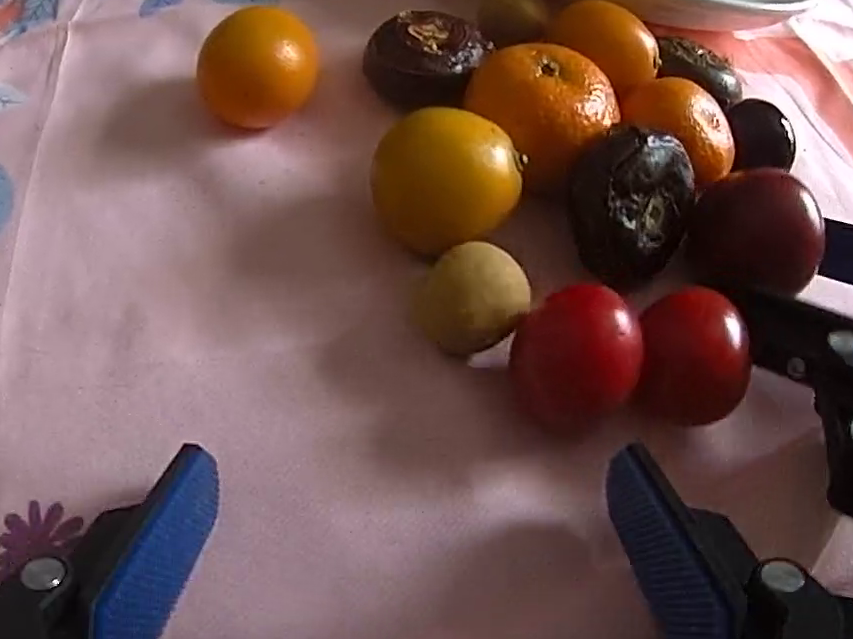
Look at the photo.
Input: Moving the orange at (257, 56) horizontally to reach the bright red round fruit at (579, 345): right or left?
Output: Right.
Input: Check this for me: is the bright red round fruit at (579, 345) narrower than 1.8 in? Write 1 for yes and 0 for no.
Output: 1
